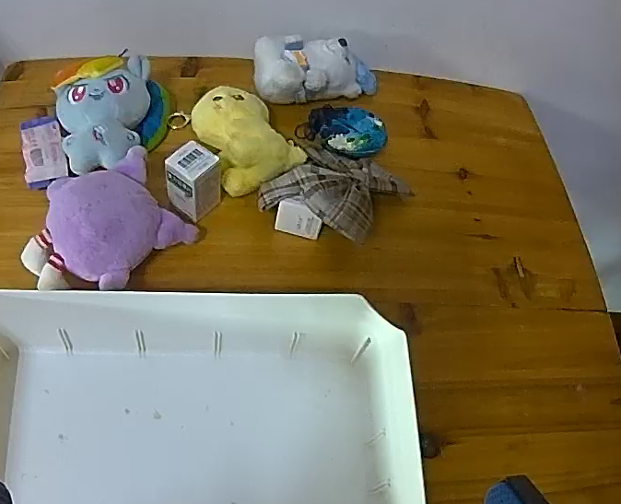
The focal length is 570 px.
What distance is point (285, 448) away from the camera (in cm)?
36.4

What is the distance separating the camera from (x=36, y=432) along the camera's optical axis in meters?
0.33

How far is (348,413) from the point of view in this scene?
0.38 meters

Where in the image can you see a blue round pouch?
(348, 129)

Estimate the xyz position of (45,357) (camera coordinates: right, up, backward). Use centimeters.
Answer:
(-18.6, -7.2, -36.3)

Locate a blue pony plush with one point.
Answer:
(97,110)

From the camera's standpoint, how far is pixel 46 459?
324 mm

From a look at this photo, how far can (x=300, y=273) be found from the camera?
0.44 meters

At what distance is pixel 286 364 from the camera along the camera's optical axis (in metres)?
0.40

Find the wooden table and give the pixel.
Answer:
(497, 292)

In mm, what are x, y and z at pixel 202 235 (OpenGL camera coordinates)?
(-85, 14, -441)

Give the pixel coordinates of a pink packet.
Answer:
(38, 149)

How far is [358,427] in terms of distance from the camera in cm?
38.0

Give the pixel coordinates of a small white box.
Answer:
[191, 179]

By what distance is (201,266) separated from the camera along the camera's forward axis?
426 mm

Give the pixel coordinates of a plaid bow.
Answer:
[333,193]
